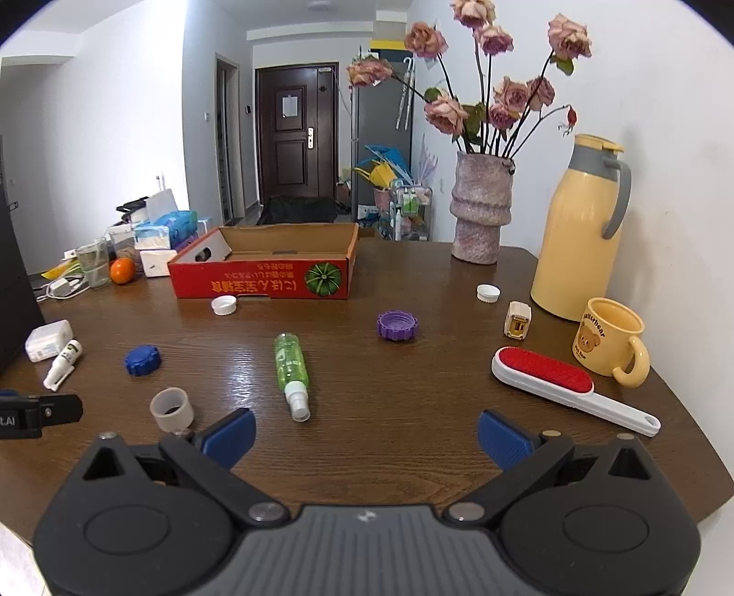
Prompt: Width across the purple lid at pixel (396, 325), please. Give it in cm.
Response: 5.3 centimetres

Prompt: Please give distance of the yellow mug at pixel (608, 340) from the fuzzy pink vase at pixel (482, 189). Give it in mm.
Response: 395 millimetres

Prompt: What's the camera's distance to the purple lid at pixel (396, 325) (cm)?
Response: 45.1 centimetres

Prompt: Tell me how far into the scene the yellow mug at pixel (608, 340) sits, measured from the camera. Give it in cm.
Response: 36.6 centimetres

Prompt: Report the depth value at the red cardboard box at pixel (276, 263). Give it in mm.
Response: 517 millimetres

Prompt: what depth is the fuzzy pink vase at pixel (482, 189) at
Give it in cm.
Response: 61.5 centimetres

